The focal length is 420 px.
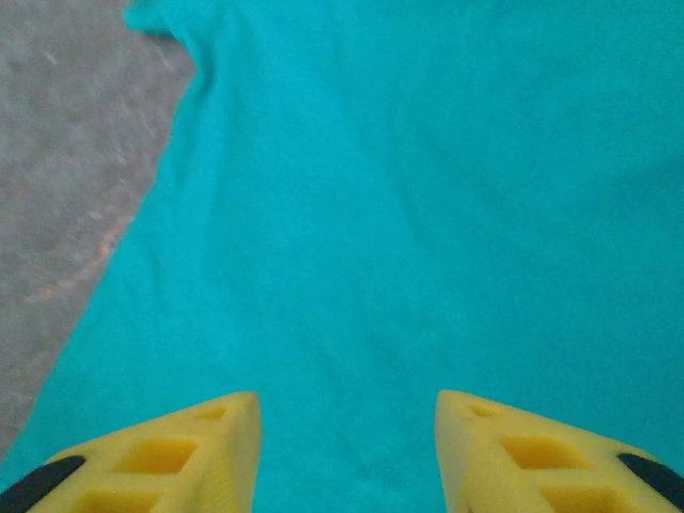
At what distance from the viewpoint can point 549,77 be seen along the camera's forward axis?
7.93 inches

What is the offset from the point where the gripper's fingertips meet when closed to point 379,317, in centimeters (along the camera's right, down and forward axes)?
(1.7, -0.1, 12.9)

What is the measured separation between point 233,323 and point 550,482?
0.223 m

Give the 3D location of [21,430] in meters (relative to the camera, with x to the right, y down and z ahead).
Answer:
(-0.260, 0.142, 0.332)

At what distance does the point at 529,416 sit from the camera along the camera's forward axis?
0.250 ft

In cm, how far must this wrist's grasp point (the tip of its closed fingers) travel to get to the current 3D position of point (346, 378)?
13.6

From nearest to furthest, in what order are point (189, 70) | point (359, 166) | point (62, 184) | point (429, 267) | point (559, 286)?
1. point (559, 286)
2. point (429, 267)
3. point (359, 166)
4. point (189, 70)
5. point (62, 184)

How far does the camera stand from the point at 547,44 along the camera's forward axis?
203mm

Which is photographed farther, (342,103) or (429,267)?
(342,103)

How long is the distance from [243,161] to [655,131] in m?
0.218

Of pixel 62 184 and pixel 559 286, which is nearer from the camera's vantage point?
pixel 559 286

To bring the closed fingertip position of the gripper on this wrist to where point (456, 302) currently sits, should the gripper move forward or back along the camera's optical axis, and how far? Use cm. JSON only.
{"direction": "forward", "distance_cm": 11.5}

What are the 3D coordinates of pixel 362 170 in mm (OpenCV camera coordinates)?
(9, -46, 234)

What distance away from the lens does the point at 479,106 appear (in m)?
0.213

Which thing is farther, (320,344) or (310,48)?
(310,48)

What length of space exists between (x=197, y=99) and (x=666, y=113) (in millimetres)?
265

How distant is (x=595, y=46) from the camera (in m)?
0.195

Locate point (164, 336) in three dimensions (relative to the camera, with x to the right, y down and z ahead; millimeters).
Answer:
(-122, 55, 278)

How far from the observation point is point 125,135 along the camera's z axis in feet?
1.044

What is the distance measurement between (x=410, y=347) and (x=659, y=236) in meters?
0.122

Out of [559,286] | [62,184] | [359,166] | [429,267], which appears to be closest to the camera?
[559,286]

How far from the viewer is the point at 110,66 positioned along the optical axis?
333 mm

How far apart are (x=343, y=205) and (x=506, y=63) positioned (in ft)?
0.364

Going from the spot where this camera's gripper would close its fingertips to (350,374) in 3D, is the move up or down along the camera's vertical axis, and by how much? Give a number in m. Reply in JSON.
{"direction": "down", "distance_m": 0.030}

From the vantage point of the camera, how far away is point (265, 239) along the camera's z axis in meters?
0.254

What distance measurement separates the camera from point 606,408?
0.588ft

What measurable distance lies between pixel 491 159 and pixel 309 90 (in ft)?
0.382
